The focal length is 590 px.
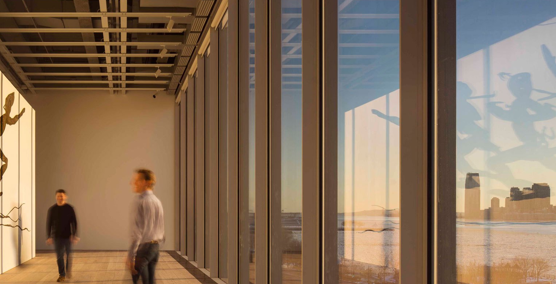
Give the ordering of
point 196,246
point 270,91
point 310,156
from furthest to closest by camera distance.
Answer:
1. point 196,246
2. point 270,91
3. point 310,156

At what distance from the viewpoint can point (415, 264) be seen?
313 centimetres

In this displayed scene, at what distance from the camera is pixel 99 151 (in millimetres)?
17497

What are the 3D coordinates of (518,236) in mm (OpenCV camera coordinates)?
(956, 377, 2446)

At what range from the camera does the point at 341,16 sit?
463cm

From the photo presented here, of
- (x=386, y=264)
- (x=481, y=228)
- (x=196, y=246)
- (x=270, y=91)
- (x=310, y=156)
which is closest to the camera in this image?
(x=481, y=228)

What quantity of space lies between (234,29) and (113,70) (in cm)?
763

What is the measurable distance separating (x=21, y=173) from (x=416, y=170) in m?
11.4

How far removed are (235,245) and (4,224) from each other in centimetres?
517

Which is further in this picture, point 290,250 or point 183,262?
point 183,262

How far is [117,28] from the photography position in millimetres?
11812

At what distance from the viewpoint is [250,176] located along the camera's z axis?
327 inches

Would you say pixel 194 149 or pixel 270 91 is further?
pixel 194 149

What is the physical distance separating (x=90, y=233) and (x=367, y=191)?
1470 cm

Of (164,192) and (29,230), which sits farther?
(164,192)

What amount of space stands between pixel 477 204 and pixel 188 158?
12.9 metres

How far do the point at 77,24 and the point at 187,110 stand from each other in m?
3.89

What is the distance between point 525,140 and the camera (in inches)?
94.4

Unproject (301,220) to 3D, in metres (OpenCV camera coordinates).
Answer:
(0.21, 0.71, 5.38)

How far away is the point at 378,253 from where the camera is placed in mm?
3854

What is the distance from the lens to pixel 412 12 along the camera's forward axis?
327 centimetres

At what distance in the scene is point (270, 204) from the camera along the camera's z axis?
6.77 metres

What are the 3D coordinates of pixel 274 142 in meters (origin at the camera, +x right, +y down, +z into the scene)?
(-0.04, 0.00, 6.62)
